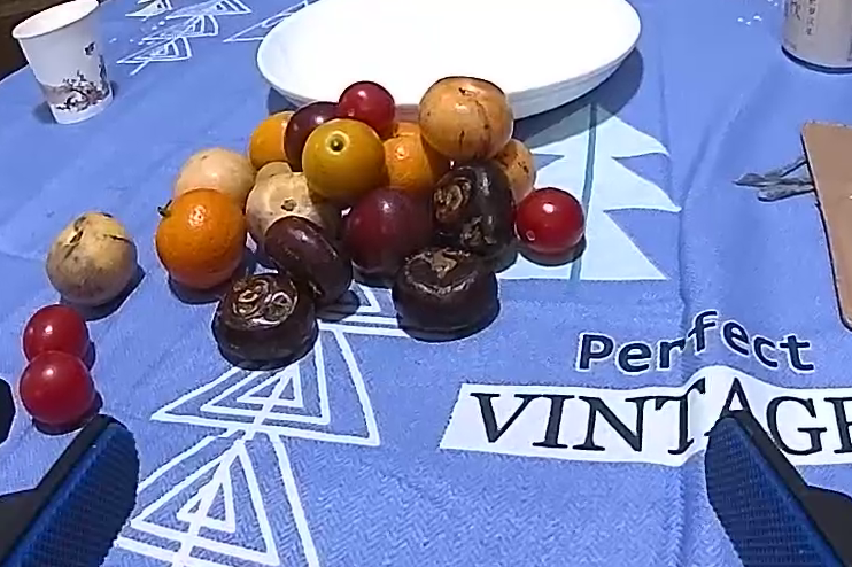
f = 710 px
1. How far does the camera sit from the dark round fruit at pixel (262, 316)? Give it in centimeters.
27.6
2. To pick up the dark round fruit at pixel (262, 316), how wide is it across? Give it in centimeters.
4.3
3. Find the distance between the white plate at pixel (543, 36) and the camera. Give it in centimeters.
50.7
